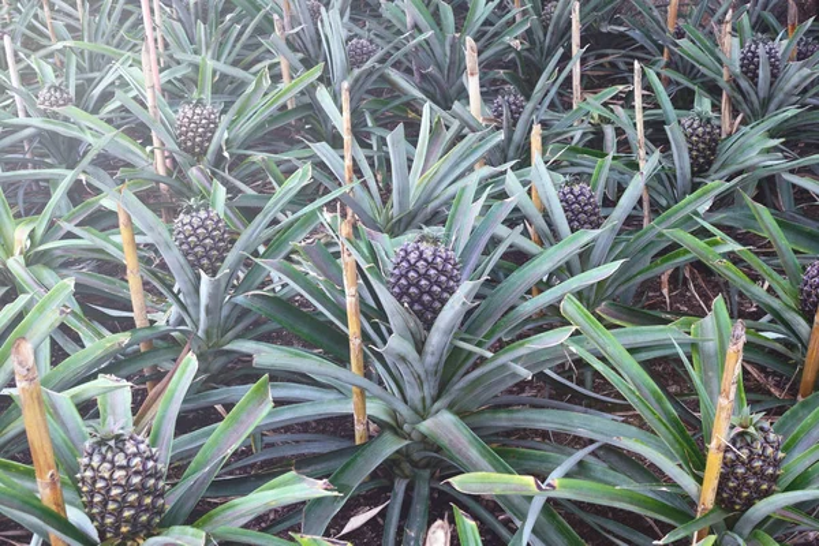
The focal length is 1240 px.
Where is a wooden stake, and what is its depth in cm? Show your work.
Location: (352, 284)
Endpoints: (344, 82), (361, 442)
Apparent size = √((361 - 344)² + (442 - 82)²) = 360 px
Physical size ≈ 53.2 cm
Depth = focal length × physical size / apparent size = 1240 × 53.2 / 360 = 183.2 cm
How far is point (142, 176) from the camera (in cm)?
246.4
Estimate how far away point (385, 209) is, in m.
2.29
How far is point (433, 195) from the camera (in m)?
2.29
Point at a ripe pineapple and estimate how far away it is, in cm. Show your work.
Location: (122, 486)
Endpoints: (111, 433), (133, 542)
Apparent size = √((133 - 111)² + (542 - 433)²) = 111 px
Physical size ≈ 14.3 cm
Depth = focal length × physical size / apparent size = 1240 × 14.3 / 111 = 159.7 cm
